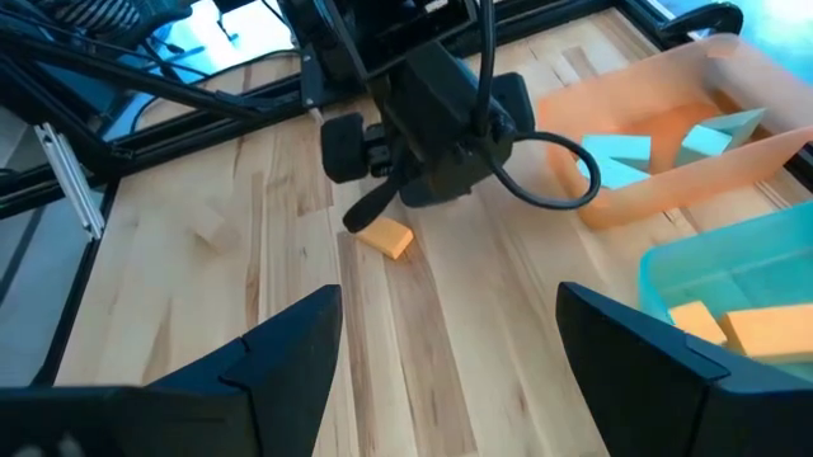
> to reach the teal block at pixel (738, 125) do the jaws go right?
Yes.
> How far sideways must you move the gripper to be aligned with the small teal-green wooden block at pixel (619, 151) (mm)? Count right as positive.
+181
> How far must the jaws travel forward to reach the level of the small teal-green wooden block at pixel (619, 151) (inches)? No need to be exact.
11
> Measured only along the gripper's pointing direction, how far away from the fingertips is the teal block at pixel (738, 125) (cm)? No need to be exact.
27
